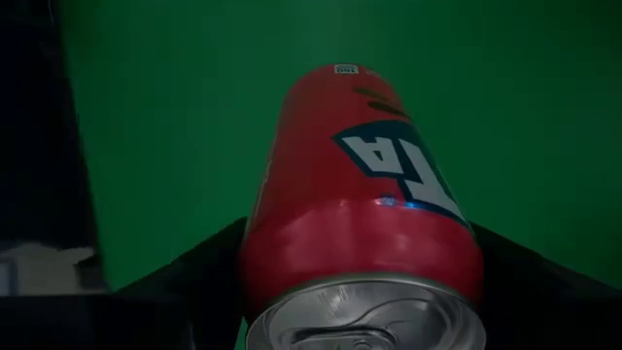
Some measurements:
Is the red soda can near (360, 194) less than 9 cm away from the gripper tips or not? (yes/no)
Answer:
yes
